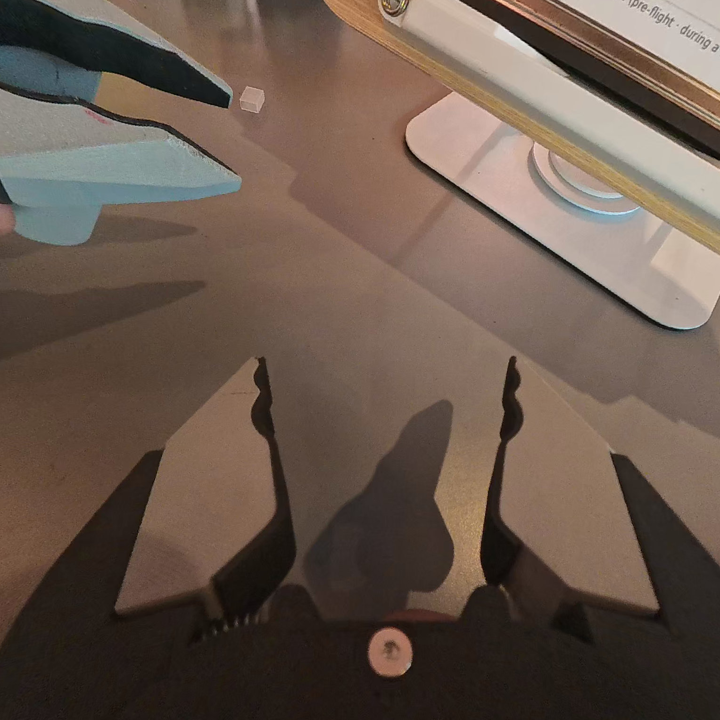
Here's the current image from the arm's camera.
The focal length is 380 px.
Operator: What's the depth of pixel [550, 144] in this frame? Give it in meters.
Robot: In this image, the depth of pixel [550, 144] is roughly 0.160 metres.
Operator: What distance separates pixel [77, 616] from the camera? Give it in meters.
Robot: Pixel [77, 616] sits 0.057 metres from the camera.
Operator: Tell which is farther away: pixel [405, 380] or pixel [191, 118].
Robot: In this photo, of pixel [405, 380] and pixel [191, 118], the more distant one is pixel [191, 118].
